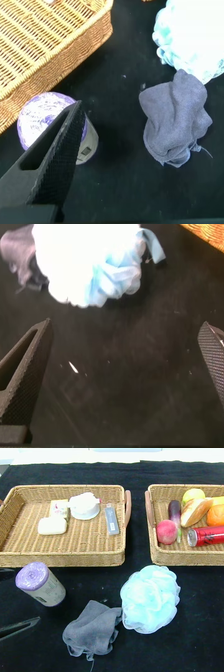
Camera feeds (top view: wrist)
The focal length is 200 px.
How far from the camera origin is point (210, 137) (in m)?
0.291

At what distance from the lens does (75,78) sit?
0.326m

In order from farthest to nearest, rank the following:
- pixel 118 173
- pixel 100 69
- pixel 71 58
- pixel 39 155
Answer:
1. pixel 100 69
2. pixel 71 58
3. pixel 118 173
4. pixel 39 155

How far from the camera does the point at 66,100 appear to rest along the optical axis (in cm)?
19.8

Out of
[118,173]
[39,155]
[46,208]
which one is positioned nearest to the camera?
[46,208]

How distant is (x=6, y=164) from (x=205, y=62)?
0.308 meters

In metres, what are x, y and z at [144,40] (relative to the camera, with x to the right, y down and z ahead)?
(0.057, -0.126, 0.346)

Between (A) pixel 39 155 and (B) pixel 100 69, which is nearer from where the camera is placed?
(A) pixel 39 155

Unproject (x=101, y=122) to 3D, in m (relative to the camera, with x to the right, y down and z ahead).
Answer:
(-0.015, 0.016, 0.304)

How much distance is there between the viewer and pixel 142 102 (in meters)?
0.273

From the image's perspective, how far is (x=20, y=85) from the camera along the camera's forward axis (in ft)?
0.858

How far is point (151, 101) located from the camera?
26.7 centimetres

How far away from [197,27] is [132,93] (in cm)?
13.6

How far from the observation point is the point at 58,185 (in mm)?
88

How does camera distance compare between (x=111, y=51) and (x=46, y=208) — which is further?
(x=111, y=51)

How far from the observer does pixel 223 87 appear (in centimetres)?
31.6

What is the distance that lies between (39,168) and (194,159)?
25.6 centimetres

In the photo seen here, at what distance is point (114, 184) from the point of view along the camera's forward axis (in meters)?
0.277

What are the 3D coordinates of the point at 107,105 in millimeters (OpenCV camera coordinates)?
(-6, -10, 312)

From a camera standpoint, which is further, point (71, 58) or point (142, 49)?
point (142, 49)

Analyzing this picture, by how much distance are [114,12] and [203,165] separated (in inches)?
11.87

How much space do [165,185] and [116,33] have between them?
26.1 centimetres

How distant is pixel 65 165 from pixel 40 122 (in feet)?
0.353
